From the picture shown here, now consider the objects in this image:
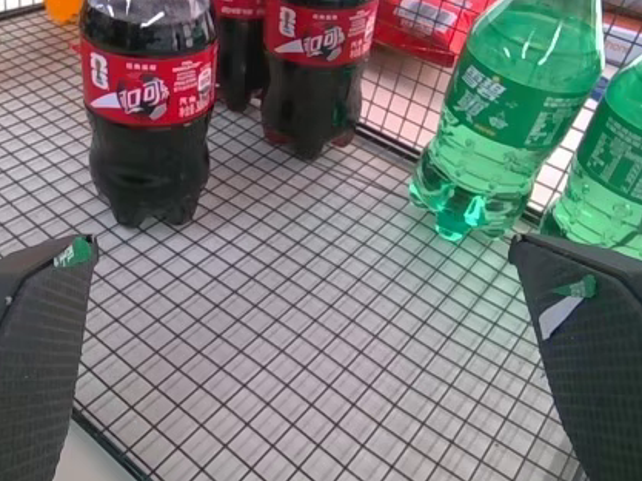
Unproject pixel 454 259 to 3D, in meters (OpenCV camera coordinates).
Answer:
(0.071, 0.010, 0.337)

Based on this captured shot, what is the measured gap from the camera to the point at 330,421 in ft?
0.81

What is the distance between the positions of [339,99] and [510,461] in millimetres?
204

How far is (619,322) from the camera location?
0.253ft

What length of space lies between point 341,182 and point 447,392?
0.487 feet

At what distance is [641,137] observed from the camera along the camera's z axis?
26.1 cm

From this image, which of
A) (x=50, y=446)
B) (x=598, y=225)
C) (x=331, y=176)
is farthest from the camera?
(x=331, y=176)

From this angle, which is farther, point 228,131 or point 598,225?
point 228,131

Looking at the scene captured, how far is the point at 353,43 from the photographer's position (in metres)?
0.32

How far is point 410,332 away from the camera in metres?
0.29

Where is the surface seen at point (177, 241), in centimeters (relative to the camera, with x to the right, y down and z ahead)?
(-7.4, 0.0, 31.0)

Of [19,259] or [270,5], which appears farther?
[270,5]

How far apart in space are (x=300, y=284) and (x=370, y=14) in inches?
5.72

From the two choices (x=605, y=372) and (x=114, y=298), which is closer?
(x=605, y=372)

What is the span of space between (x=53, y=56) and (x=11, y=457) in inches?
17.07

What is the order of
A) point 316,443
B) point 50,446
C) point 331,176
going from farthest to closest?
point 331,176
point 316,443
point 50,446

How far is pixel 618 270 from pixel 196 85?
218 millimetres

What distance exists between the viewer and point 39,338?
0.07 metres

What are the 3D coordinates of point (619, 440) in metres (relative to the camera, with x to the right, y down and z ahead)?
(0.036, 0.024, 0.078)

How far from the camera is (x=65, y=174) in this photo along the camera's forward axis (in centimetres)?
33.2

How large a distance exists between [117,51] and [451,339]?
19.7 cm

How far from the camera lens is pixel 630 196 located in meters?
0.27

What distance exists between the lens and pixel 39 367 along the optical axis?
7.3 cm
